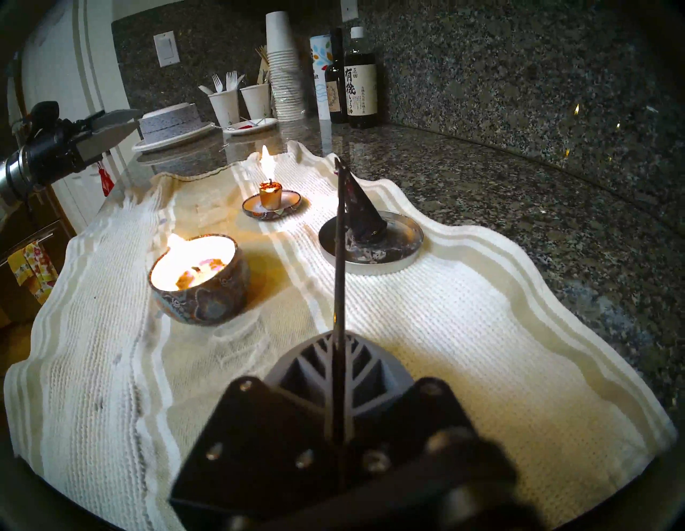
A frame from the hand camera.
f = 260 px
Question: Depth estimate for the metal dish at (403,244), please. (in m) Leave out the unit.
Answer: 0.202

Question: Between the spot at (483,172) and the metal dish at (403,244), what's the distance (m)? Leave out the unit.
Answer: 0.213

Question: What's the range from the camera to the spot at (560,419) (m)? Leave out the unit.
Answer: 0.094

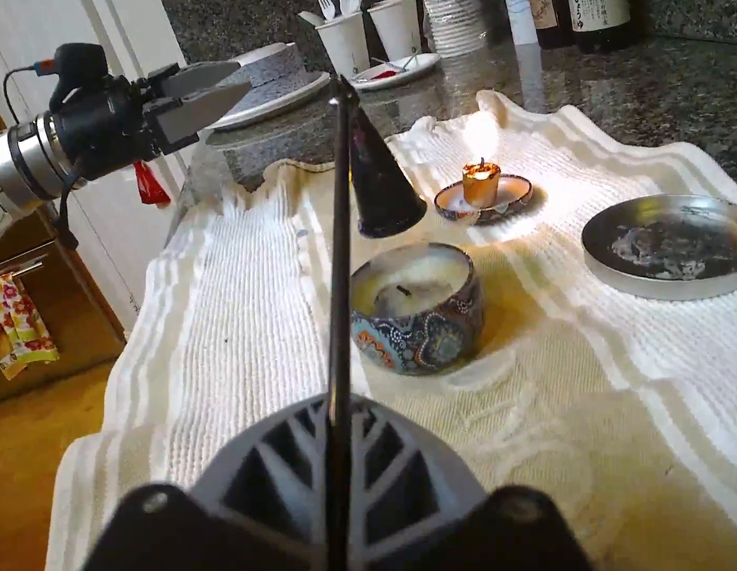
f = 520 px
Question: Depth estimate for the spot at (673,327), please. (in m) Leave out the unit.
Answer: 0.200

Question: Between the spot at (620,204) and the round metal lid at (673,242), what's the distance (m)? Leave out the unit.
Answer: 0.038

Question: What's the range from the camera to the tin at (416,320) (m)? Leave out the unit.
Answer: 0.202

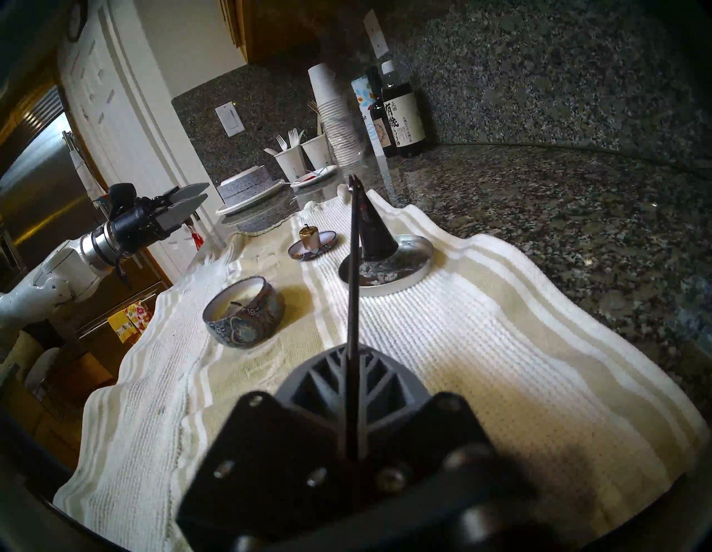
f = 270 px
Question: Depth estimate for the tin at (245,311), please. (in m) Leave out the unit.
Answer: 0.195

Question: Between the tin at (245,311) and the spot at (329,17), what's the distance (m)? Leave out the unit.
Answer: 0.987

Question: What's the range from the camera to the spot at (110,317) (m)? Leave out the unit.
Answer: 1.666

